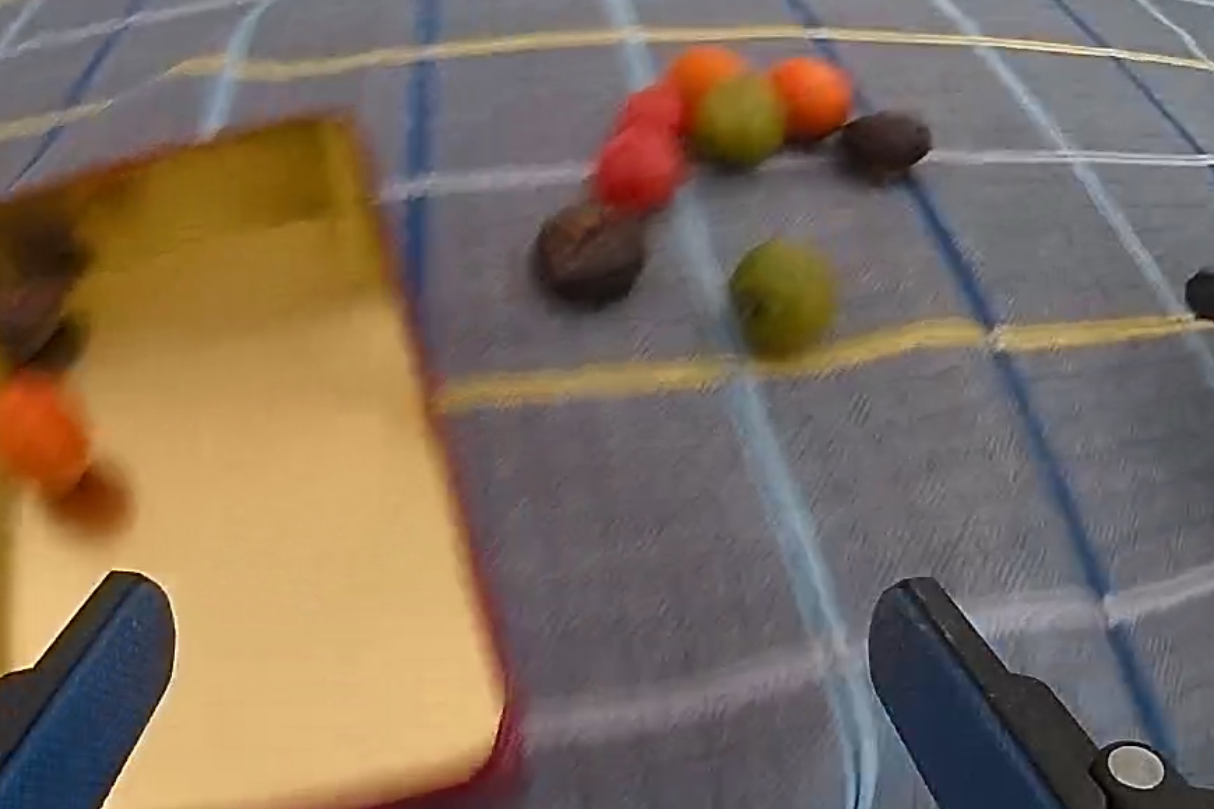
Input: Going by the photo, to move the orange located at (x=812, y=90) to where the wrinkled dark-brown round fruit located at (x=587, y=253) is, would you go right or left?
Output: left
Input: Is the wrinkled dark-brown round fruit located at (x=587, y=253) narrow enough for fingers limited to a 7 centimetres opening?
Output: yes
Input: In image coordinates, must the wrinkled dark-brown round fruit located at (x=587, y=253) move up or down to reach the orange located at (x=812, y=90)?
Output: up
